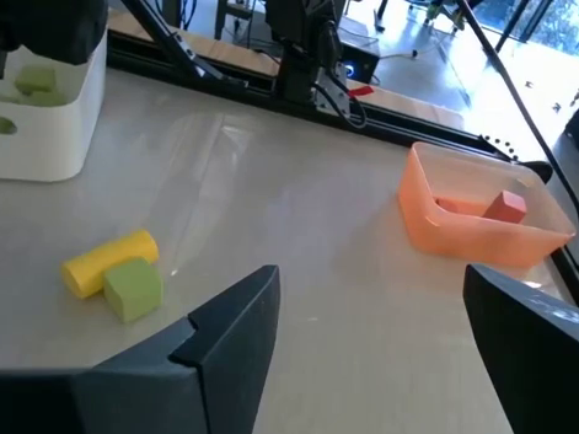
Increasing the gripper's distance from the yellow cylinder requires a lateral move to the right.
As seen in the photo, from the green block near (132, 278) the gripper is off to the right.
